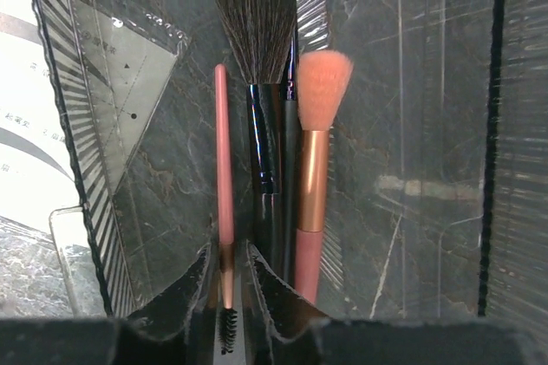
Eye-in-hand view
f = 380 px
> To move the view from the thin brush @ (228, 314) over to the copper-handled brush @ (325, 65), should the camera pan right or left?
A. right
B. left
A. right
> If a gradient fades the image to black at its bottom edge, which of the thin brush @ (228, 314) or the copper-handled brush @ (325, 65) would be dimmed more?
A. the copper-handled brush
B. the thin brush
B. the thin brush
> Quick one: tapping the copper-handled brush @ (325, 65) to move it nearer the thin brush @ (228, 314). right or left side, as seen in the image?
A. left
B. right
B. right
